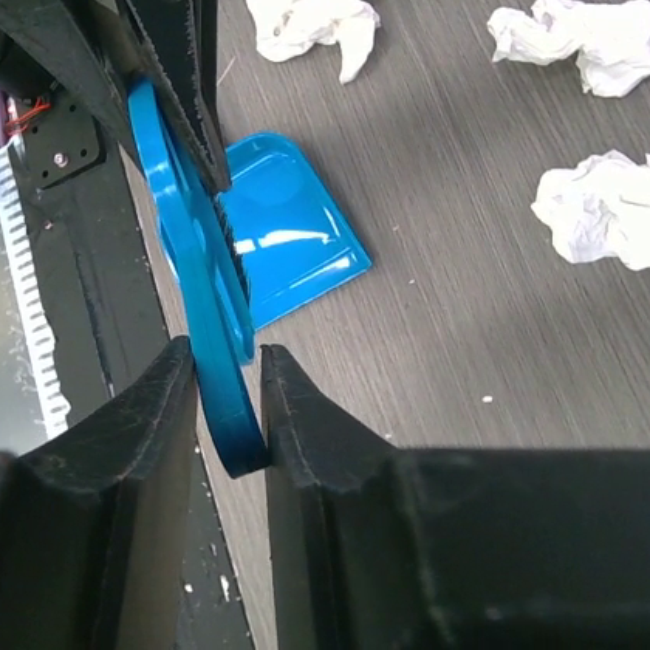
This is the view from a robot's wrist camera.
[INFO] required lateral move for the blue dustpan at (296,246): Right
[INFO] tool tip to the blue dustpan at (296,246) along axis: 18.8 cm
